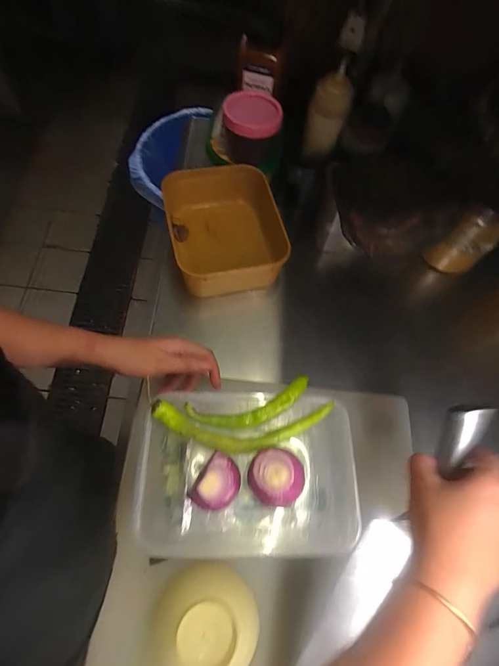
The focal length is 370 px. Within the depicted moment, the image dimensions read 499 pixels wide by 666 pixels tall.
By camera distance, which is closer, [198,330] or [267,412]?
[267,412]

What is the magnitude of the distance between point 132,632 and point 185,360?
0.893 feet

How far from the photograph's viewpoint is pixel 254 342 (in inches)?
20.77

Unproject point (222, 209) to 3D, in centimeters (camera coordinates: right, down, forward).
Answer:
(-4.6, -20.8, 63.3)

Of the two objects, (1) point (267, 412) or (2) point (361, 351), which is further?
(2) point (361, 351)

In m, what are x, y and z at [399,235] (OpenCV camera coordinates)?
(0.209, -0.136, 0.522)

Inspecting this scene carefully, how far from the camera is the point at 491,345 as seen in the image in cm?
64.8

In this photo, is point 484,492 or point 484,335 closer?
point 484,492

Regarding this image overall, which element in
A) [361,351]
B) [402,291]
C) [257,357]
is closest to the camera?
[257,357]

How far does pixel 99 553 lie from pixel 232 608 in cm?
13.9

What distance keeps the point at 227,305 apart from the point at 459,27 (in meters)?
0.616

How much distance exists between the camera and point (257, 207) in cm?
61.0

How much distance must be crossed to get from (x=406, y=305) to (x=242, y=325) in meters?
0.319

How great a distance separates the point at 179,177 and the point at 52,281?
4.508 feet

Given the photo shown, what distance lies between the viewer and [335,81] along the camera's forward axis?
0.539 m

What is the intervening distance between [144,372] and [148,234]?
149.9cm

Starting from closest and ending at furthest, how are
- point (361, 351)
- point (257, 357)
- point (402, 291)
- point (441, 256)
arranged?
point (257, 357) → point (441, 256) → point (402, 291) → point (361, 351)

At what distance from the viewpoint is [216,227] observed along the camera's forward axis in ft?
2.055

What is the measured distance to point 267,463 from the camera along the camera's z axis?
10.84 inches

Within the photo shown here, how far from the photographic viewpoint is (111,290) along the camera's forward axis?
66.06 inches

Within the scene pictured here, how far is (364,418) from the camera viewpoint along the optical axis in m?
0.498

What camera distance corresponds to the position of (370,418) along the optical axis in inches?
19.53

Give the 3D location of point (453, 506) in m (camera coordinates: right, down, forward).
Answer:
(0.151, 0.129, 0.277)
